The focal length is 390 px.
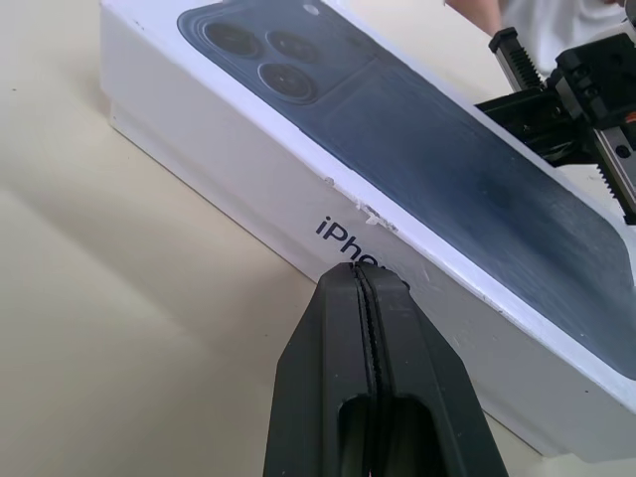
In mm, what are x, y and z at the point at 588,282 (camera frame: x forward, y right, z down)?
(116, 81, 13)

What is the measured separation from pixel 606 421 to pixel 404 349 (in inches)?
2.81

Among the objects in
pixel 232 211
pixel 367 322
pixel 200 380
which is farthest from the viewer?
pixel 232 211

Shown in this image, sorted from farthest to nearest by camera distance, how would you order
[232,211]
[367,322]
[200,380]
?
[232,211]
[200,380]
[367,322]

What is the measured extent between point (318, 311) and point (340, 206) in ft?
0.09

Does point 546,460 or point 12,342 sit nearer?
point 12,342

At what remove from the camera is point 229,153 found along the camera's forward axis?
102 millimetres

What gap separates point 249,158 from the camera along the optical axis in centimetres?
9.9

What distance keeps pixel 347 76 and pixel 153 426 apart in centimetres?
11.4

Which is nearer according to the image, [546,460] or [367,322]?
[367,322]

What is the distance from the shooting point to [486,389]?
0.360 ft

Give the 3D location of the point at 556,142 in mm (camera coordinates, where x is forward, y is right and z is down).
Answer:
(184, 113, -47)

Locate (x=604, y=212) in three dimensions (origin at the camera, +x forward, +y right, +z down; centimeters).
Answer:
(15.5, 11.5, -1.1)

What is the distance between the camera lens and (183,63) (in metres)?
0.09

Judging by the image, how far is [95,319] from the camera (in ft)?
0.30

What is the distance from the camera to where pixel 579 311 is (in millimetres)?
103

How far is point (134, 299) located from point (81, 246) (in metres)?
0.02

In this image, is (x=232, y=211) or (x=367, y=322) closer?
(x=367, y=322)

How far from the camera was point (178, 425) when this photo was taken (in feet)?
0.28

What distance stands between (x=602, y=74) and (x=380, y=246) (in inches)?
5.64

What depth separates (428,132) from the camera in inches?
5.15

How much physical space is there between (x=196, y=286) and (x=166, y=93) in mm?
52

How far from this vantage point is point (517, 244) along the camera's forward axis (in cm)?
11.0
